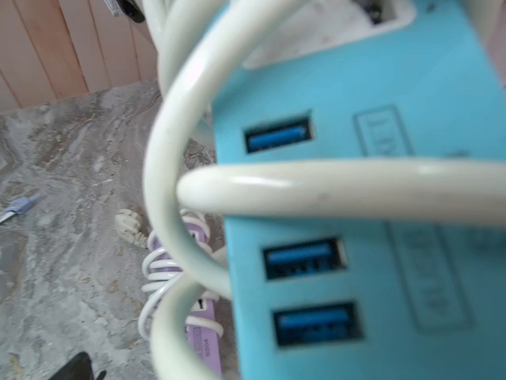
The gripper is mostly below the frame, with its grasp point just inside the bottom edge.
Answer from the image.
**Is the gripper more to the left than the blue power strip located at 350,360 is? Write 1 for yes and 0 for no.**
1

